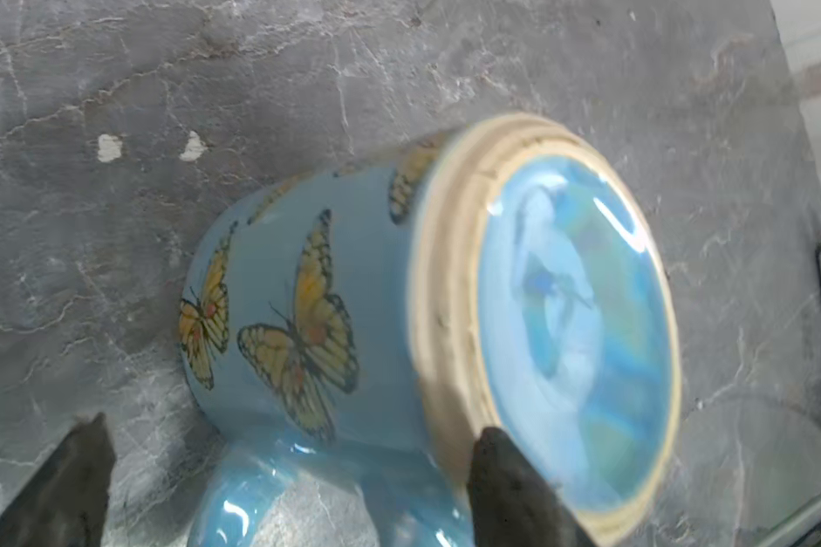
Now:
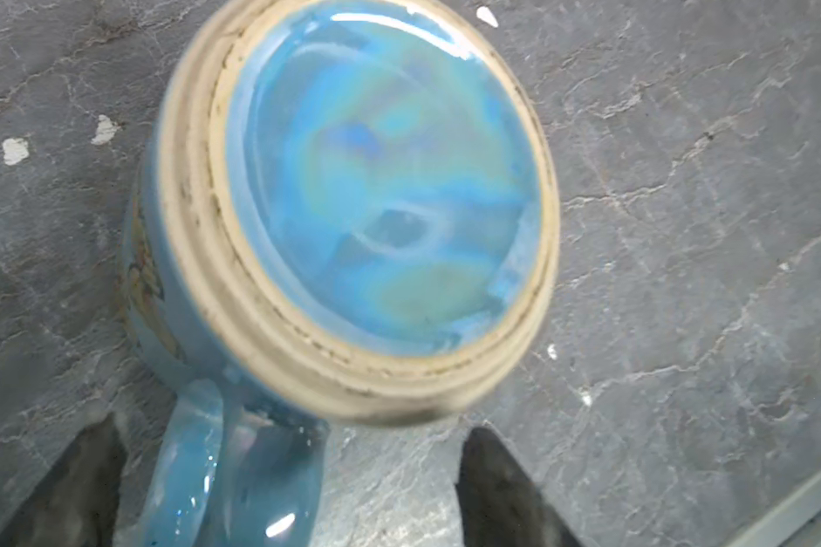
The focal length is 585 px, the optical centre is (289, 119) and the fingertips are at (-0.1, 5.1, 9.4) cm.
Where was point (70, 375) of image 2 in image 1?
[125, 391]
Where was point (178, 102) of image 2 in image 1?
[435, 226]
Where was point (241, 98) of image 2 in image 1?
[491, 241]
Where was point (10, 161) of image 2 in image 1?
[103, 158]
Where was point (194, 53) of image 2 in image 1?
[445, 177]
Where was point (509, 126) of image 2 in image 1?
[652, 305]
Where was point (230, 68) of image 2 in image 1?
[486, 209]
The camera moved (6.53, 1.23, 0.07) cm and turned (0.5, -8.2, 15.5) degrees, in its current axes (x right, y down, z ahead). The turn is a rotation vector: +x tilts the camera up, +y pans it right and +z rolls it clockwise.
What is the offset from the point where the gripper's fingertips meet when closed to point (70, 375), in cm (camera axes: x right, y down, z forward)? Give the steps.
In image 1: (125, 391)
Lens distortion: small
With the camera's turn undone = (125, 391) rotated by (-0.5, 8.2, -15.5) degrees = (288, 414)
Disparity in x = 288 - 70 = 218 px
Pixels from centre = 288 - 289 = -1 px
Depth = (focal length × move right - pixels from centre × move ahead) / disparity = (585 × 6.53 - (-1) × 0.07) / 218 = (3820.05 - (-0.07)) / 218 = 3820.12 / 218 = 17.5 cm
Right of the camera ≈ -6.6 cm
Down from the camera ≈ 7.2 cm
Offset = (right, down, depth) - fingertips = (-6.6, 7.2, 17.5) - (-0.1, 5.1, 9.4) = (-6.5, 2.1, 8.1) cm
Would closing now pinch that exact spot? no
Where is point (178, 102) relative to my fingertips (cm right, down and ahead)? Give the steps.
In image 1: (435, 226)
Lens distortion: small
With the camera's turn undone = (435, 226) rotated by (-0.5, 8.2, -15.5) degrees = (553, 180)
Disparity in x = 553 - 178 = 375 px
Pixels from centre = 553 - 289 = 264 px
Depth = (focal length × move right - pixels from centre × move ahead) / disparity = (585 × 6.53 - 264 × 0.07) / 375 = (3820.05 - 18.48) / 375 = 3801.57 / 375 = 10.1 cm
Right of the camera = (x - centre x) × depth / focal length = (178 - 289) × 10.1 / 585 = -1.9 cm
Down from the camera = (y - centre y) × depth / focal length = (102 - 119) × 10.1 / 585 = -0.3 cm
Offset = (right, down, depth) - fingertips = (-1.9, -0.3, 10.1) - (-0.1, 5.1, 9.4) = (-1.8, -5.4, 0.7) cm
Would closing now pinch that exact spot? no
